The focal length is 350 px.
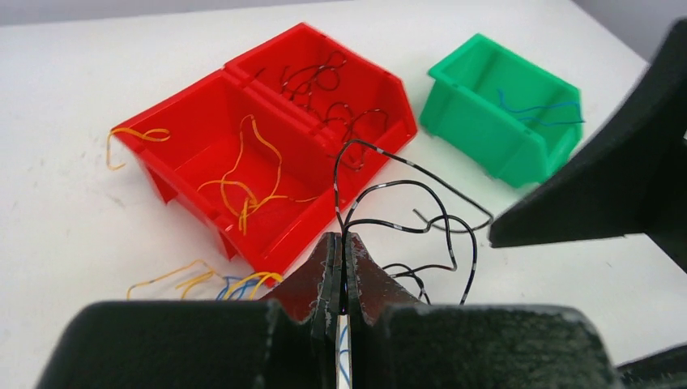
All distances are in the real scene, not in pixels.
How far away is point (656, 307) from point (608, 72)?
0.412 meters

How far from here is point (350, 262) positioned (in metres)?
0.105

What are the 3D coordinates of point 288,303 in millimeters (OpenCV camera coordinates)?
(-13, 22, 74)

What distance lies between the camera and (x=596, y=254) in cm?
37.8

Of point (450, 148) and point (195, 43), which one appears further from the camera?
point (195, 43)

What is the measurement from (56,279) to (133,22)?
37.9 cm

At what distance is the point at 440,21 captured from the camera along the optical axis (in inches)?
23.51

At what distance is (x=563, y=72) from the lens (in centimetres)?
56.3

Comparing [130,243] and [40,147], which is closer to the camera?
[130,243]

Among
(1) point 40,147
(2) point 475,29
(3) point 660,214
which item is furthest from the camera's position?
(2) point 475,29

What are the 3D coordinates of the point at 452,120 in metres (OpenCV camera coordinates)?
(0.122, -0.091, 0.411)

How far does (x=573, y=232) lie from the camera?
0.178 metres

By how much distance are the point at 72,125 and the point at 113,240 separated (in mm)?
160

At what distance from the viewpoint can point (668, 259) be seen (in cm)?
38.6

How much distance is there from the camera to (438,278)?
1.115 ft

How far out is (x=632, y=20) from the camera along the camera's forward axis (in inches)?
25.61

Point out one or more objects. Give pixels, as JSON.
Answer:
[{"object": "red bin", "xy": [271, 235]}]

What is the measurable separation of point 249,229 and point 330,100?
0.644 ft
